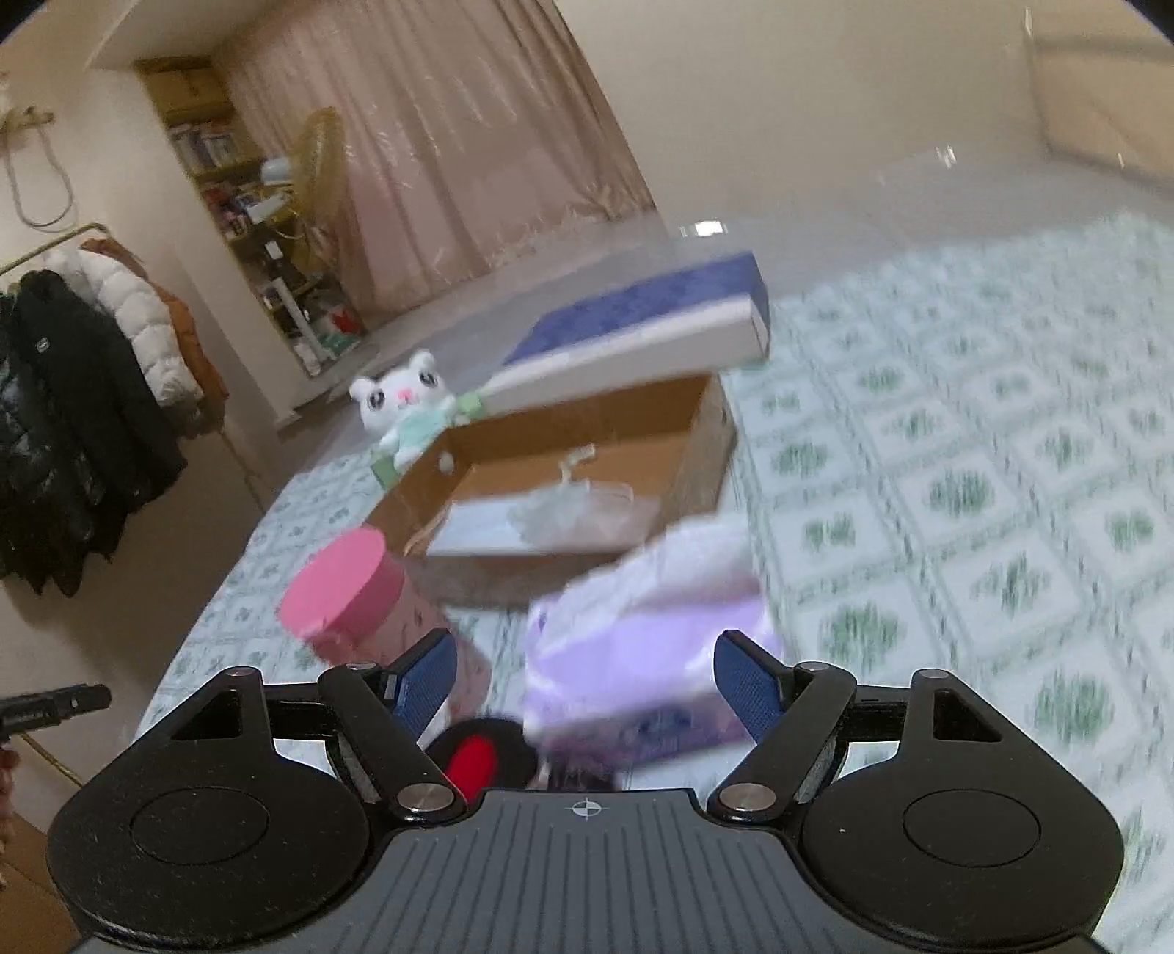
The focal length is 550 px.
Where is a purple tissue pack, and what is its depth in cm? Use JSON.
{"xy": [646, 646], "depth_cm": 26.0}
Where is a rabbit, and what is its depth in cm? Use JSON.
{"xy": [404, 403], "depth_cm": 66.8}
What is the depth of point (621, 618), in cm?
27.5
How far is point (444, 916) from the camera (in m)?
0.038
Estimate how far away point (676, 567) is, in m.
0.261
